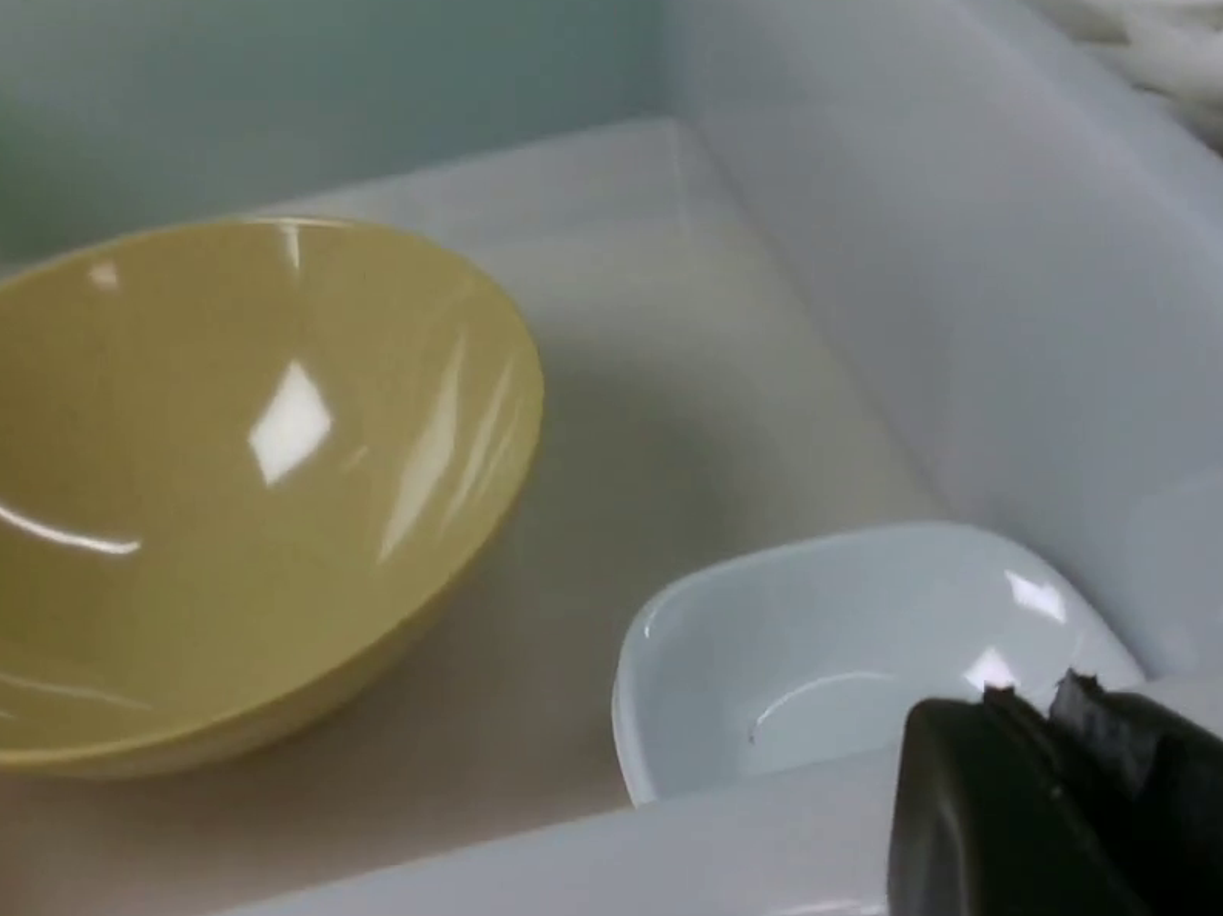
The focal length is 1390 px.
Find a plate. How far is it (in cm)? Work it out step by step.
Location: (830, 651)
Edge pixels: (613, 700), (1093, 608)
Apparent size = √((1093 - 613)² + (700 - 608)²) = 489 px
Physical size ≈ 12.6 cm
Distance = focal length × physical size / apparent size = 1390 × 12.6 / 489 = 35.8 cm
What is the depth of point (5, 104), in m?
0.608
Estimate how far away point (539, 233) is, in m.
0.605
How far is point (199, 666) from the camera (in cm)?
42.9
